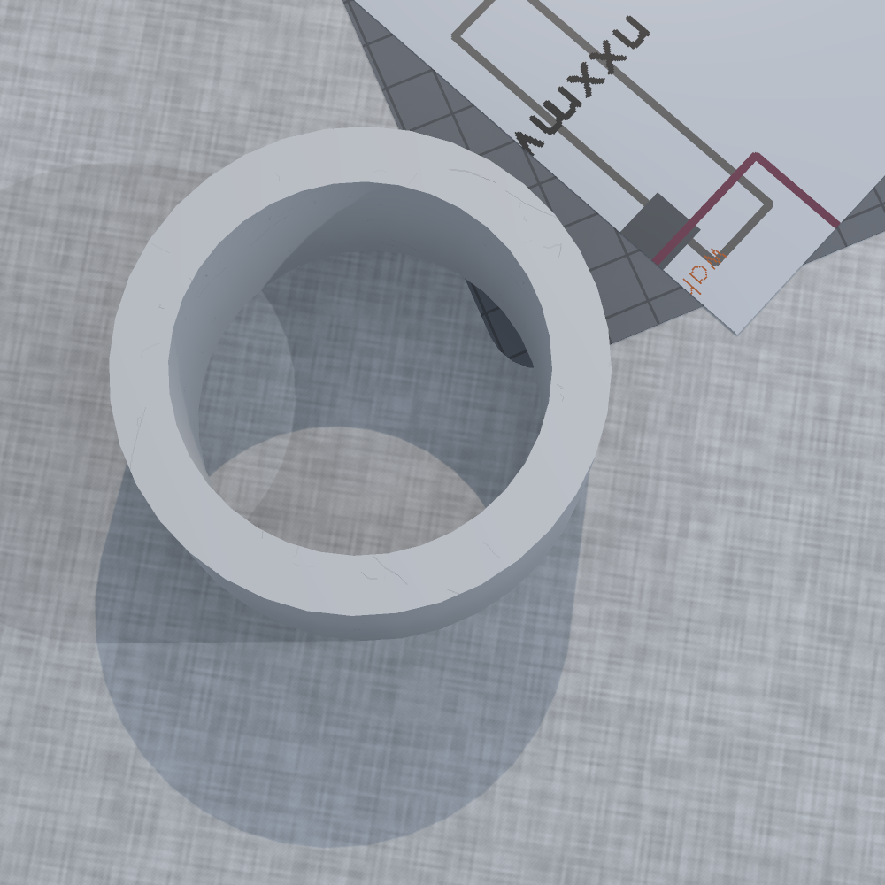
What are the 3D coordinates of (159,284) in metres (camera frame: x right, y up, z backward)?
(-0.056, 0.032, -0.403)

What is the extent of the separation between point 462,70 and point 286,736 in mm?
156

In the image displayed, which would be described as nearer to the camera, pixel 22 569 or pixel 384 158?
pixel 384 158

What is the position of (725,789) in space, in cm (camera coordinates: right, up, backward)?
(6.0, -7.4, -43.1)

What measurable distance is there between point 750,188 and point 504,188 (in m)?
0.08

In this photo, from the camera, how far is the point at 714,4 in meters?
0.47

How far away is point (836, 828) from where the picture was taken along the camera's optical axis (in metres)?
0.43

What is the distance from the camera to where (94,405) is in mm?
448

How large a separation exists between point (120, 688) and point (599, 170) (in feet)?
0.52

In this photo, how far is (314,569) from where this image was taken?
15.42 inches

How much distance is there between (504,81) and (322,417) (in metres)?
0.09

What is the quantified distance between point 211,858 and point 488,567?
0.09 m

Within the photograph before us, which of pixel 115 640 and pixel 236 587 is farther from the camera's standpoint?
pixel 115 640

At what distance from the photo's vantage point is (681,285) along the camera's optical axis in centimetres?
45.2

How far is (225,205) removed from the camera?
406 millimetres

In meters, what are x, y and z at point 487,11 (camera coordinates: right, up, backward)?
(0.010, 0.099, -0.465)

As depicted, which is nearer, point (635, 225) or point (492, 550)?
point (492, 550)

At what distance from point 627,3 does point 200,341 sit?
0.13 metres

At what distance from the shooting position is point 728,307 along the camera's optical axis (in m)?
0.45

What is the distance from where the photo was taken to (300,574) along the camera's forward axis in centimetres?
39.1

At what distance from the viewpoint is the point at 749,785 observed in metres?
0.43
